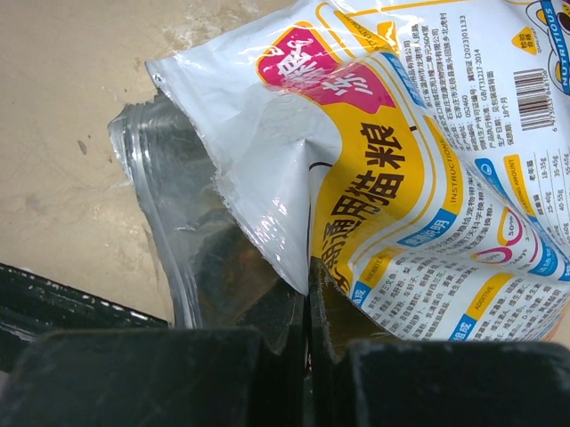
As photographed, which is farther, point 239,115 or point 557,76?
point 557,76

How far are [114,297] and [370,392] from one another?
0.418m

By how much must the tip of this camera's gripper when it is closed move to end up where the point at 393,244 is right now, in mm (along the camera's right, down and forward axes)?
(40, -15, 20)

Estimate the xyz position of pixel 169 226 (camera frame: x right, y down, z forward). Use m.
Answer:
(-0.068, 0.008, 0.233)

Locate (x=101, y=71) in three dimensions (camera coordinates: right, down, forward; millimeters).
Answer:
(-170, -132, 372)

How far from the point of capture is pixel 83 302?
40.4 cm

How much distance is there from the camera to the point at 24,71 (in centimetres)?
38.1

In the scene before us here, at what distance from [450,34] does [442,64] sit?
0.54 inches

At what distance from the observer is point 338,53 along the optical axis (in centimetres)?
17.1

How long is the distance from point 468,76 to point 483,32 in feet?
0.068

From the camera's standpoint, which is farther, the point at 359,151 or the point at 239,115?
the point at 239,115

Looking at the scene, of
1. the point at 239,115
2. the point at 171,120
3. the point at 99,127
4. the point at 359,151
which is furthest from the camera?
the point at 99,127

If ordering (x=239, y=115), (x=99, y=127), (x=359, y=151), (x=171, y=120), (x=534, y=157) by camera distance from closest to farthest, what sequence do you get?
1. (x=359, y=151)
2. (x=239, y=115)
3. (x=534, y=157)
4. (x=171, y=120)
5. (x=99, y=127)

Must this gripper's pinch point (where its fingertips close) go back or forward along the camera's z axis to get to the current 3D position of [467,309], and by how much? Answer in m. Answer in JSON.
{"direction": "forward", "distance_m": 0.038}

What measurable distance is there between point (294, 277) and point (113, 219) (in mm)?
326

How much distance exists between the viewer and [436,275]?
179 millimetres

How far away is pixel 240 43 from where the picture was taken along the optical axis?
0.585 ft

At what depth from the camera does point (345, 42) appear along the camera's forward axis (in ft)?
0.565

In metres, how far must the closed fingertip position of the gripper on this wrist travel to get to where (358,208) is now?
0.036

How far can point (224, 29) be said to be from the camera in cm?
35.3

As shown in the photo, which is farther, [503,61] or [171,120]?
[171,120]

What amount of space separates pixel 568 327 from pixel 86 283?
0.481m

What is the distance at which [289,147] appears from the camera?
12.5 cm

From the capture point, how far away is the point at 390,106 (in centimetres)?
15.0

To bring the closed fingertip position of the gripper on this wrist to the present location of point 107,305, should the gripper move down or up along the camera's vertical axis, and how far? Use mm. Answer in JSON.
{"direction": "down", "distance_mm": 65}

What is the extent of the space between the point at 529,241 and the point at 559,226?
0.106ft

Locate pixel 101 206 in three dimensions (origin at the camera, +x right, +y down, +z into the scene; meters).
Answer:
(-0.180, -0.006, 0.391)
